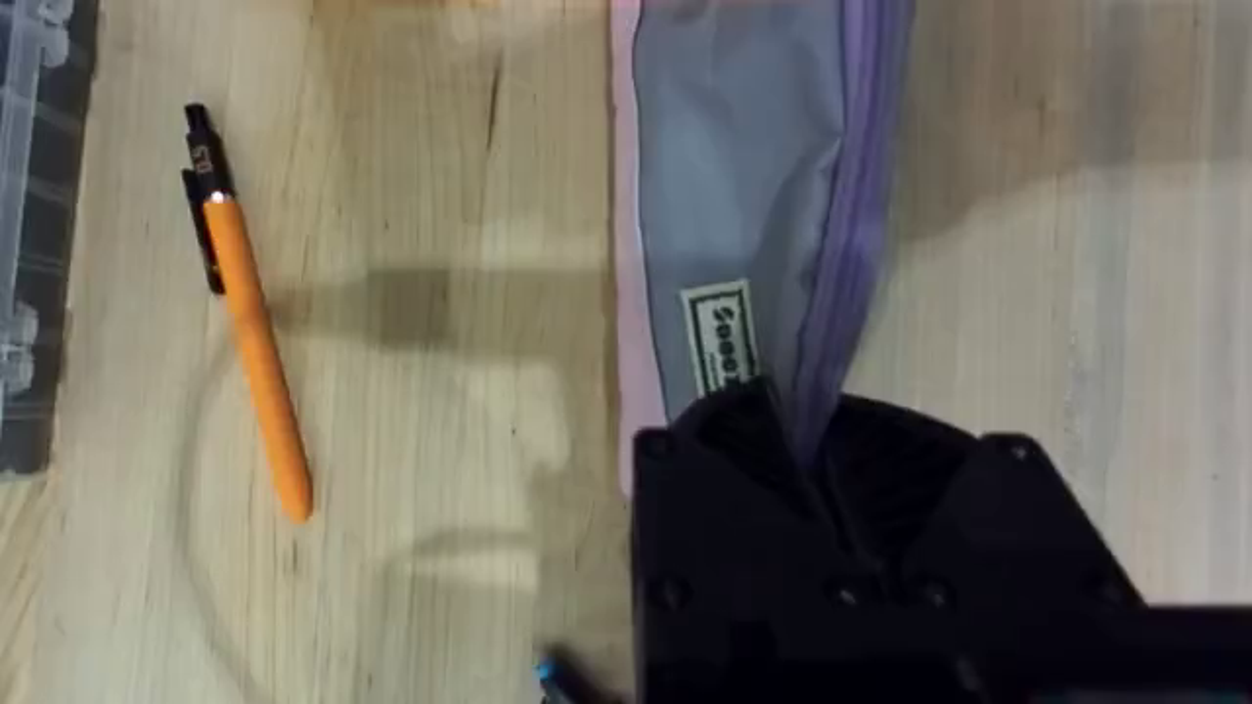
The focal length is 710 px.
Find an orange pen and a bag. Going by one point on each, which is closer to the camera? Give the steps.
Orange pen: pixel (206, 182), depth ≈ 24.1 cm
Bag: pixel (754, 79), depth ≈ 18.7 cm
Compare the depths: 18.7 < 24.1
Closer: bag
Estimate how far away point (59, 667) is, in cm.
24.2
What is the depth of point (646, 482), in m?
0.148
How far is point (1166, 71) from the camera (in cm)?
28.4
